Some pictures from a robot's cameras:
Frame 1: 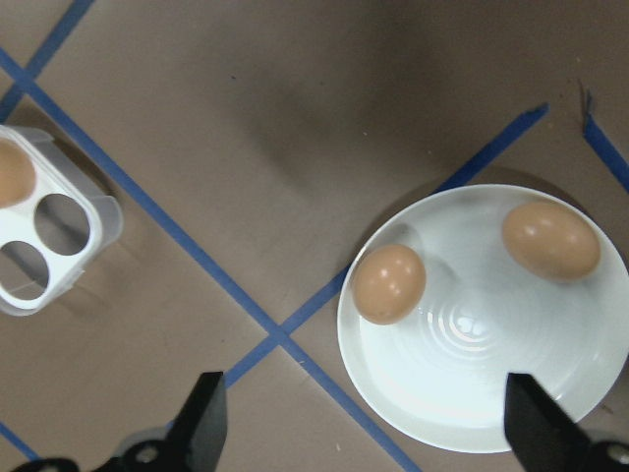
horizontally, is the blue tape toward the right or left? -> left
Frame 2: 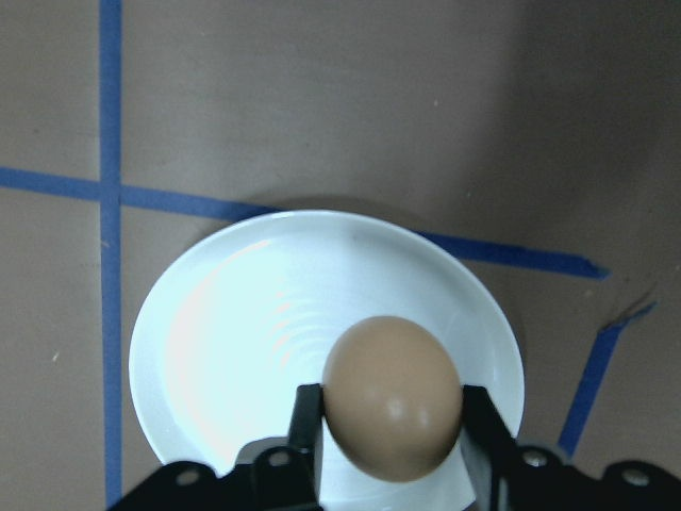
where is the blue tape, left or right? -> right
